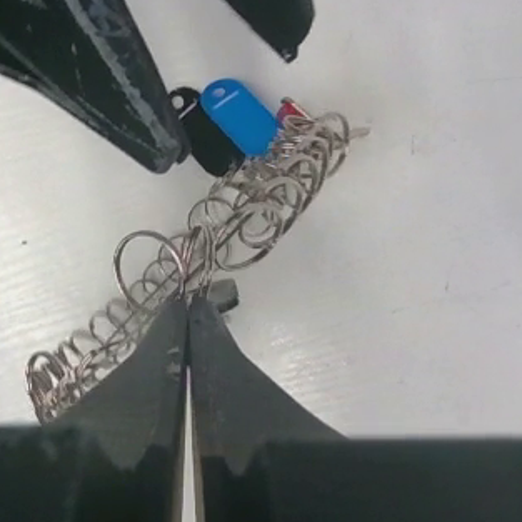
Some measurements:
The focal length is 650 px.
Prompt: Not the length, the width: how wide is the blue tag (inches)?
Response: 0.8

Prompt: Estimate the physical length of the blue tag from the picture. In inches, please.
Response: 1.5

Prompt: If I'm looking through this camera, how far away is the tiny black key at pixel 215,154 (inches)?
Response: 12.0

